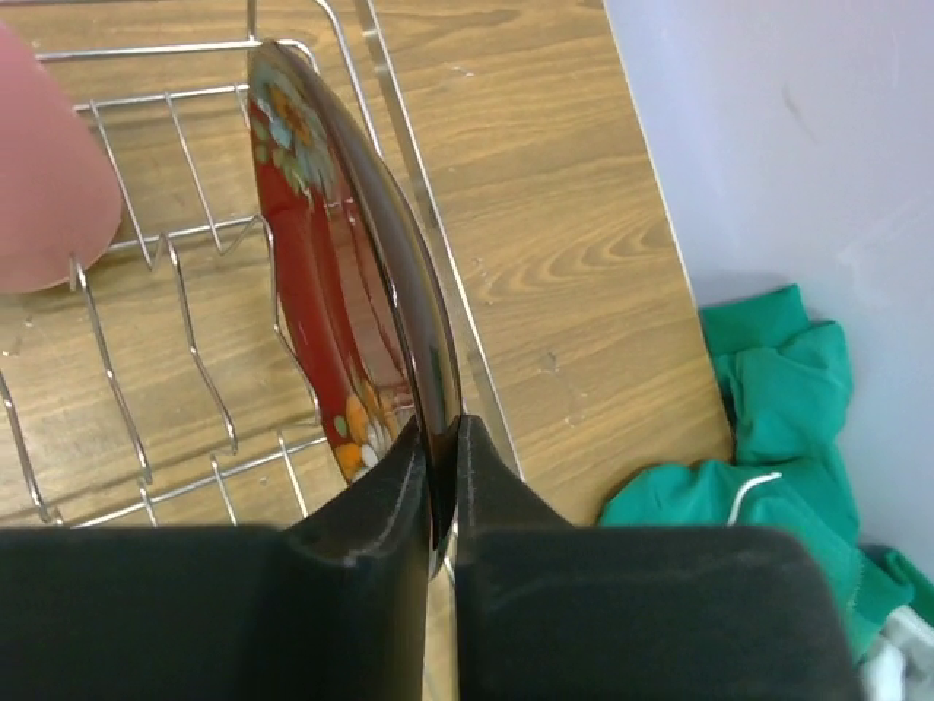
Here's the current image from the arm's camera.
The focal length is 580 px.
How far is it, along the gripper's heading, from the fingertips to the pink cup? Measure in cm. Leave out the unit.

8.0

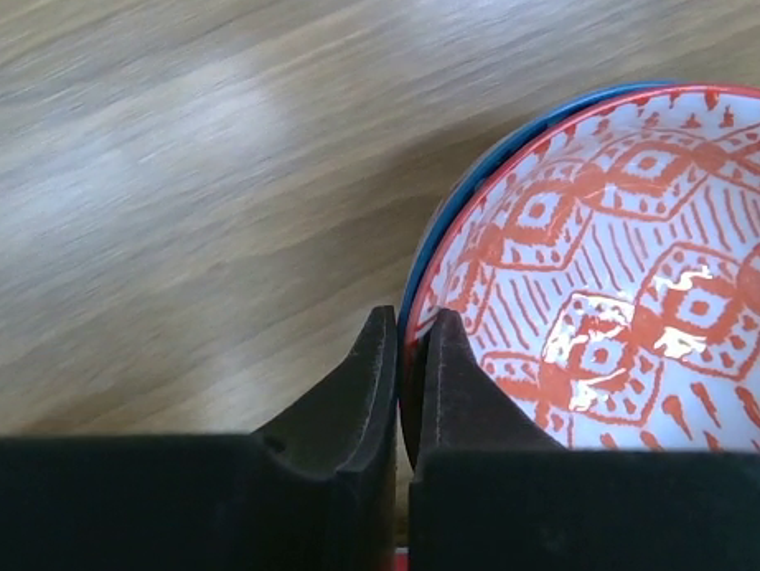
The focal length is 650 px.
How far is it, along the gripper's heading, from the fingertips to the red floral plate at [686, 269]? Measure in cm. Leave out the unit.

2.4

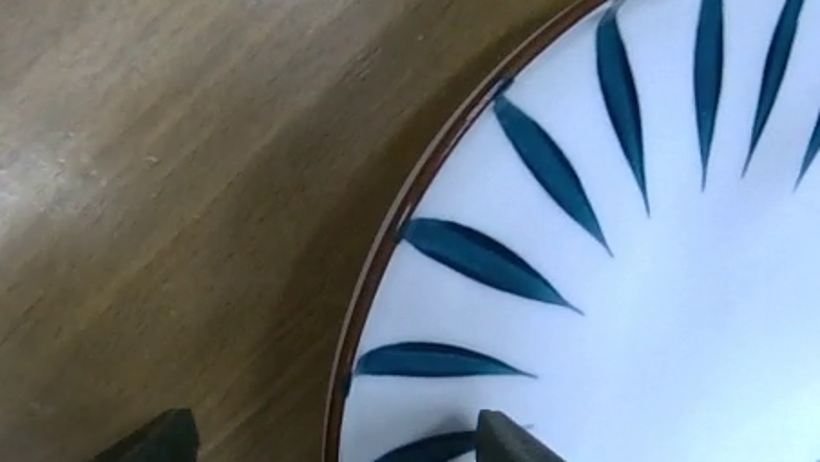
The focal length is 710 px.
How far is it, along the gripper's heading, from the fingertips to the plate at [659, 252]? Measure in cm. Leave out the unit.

3.8

